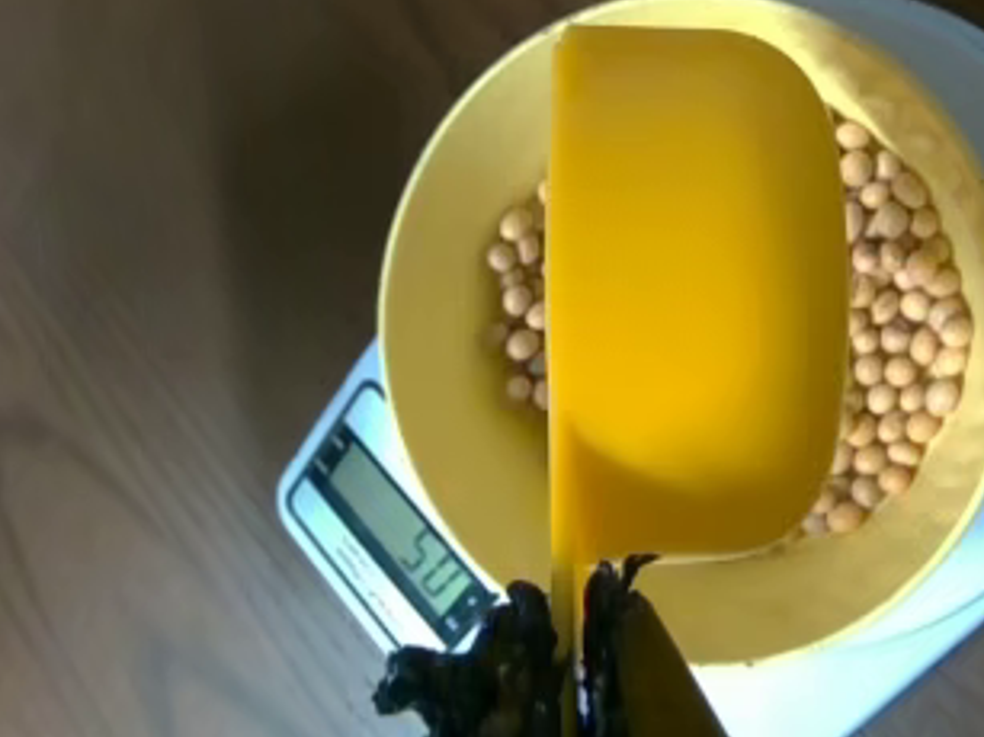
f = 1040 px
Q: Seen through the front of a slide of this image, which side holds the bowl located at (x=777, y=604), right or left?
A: Right.
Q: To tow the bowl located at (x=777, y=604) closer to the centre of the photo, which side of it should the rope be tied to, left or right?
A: Left.
